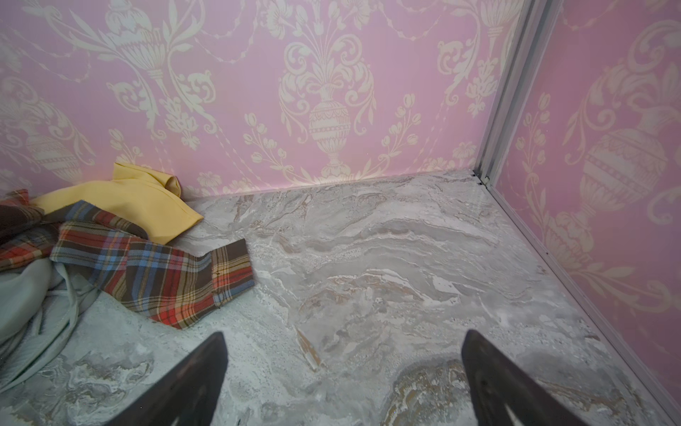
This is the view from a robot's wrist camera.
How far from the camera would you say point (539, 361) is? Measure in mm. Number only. 245
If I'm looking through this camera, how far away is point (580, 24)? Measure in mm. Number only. 311
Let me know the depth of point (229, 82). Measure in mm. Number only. 407
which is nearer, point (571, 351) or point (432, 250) point (571, 351)
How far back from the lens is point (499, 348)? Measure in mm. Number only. 258
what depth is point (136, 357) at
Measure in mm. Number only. 287
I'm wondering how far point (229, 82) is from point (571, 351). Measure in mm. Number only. 571
